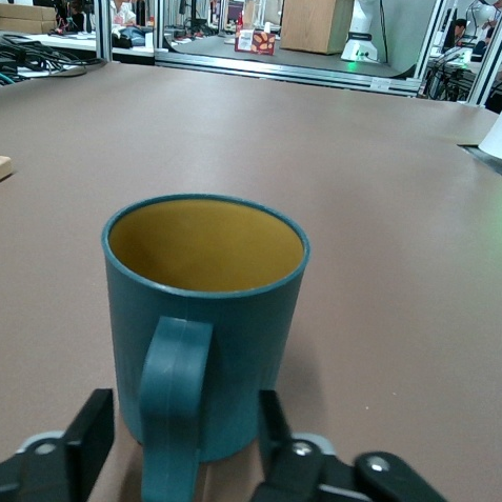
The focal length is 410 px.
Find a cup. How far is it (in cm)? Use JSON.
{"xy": [204, 269], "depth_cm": 20.3}
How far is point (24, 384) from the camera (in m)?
0.206
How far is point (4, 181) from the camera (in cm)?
42.3
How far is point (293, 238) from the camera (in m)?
0.169
